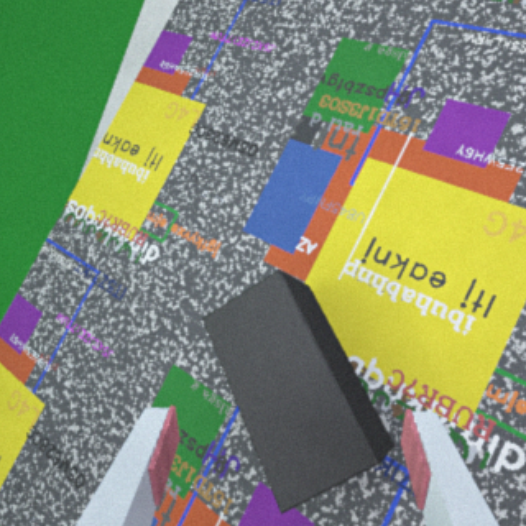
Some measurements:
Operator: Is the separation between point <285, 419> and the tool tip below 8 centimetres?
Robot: Yes.
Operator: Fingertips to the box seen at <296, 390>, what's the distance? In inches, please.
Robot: The box seen at <296, 390> is located 1.2 inches from the end effector's fingertips.
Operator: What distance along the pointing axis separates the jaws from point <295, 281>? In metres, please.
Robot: In the pointing direction, the distance still to close between the jaws and point <295, 281> is 0.066 metres.
